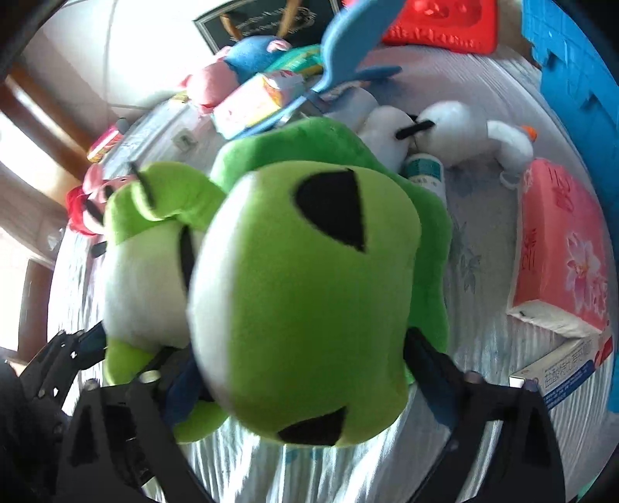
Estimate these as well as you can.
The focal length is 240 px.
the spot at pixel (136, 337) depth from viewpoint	0.10 m
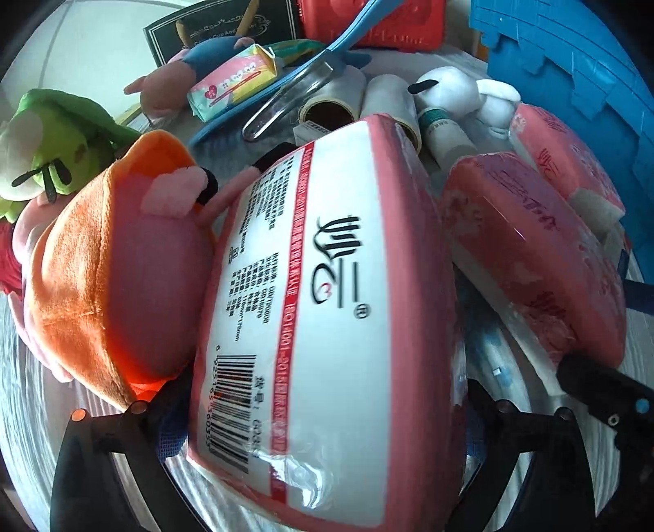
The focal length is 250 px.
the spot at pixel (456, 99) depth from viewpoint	0.16 m
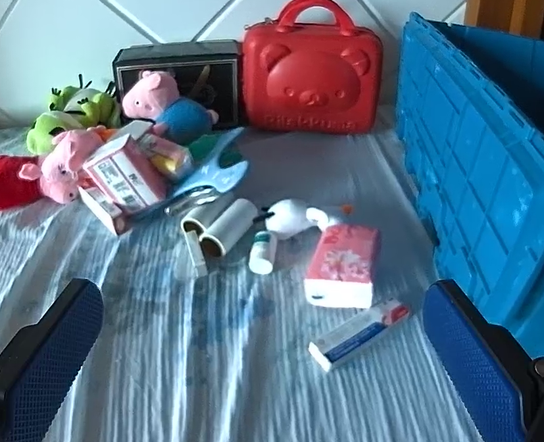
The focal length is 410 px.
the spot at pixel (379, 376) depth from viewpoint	0.45 m
